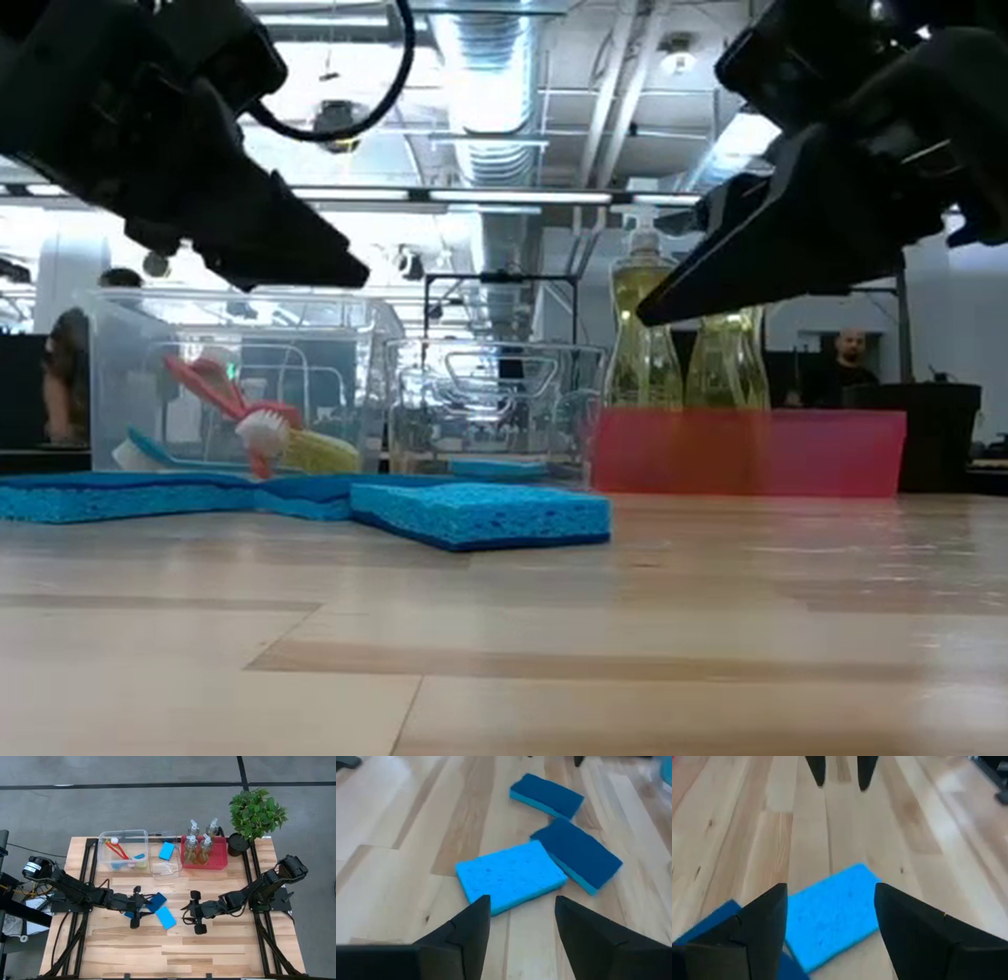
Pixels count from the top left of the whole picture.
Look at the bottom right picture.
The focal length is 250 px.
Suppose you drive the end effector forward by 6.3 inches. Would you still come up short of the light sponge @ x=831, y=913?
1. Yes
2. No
2

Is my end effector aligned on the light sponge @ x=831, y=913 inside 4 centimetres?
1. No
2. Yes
1

